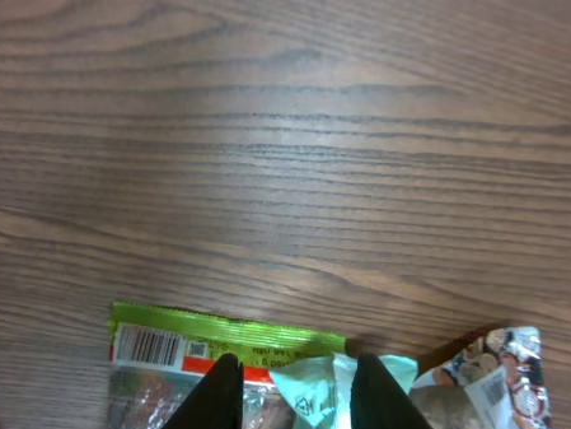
Q1. Aligning with the printed black barcode at (495, 388). Lateral correction? Vertical correction? Answer in cm. Just the number. Count right and down as positive.
A1. +13.4, +14.0

Q2. Is my end effector aligned on the packet at (169, 341) inside 4.7cm? (yes/no)
A2. no

Q3. what depth is the printed black barcode at (495, 388) at
Answer in cm. Just the number.
A3. 27.0

Q4. How far is the packet at (169, 341) in front of your fingers, counting only the direction they point? Answer in cm. Just the number.
A4. 11.0

